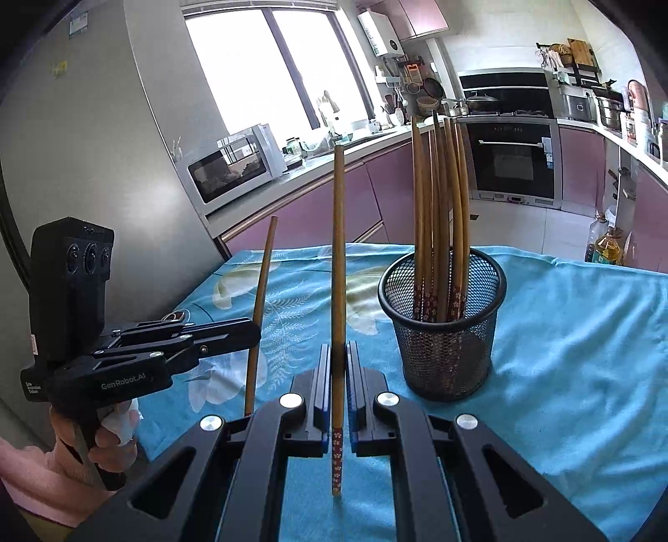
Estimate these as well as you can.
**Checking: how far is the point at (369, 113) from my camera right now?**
198.2 centimetres

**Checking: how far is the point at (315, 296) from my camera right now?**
36.8 centimetres

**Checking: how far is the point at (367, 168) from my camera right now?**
109.2 centimetres

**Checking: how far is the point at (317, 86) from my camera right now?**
155.0 centimetres

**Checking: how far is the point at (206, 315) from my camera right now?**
43.7 centimetres

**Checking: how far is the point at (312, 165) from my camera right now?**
100.5 centimetres

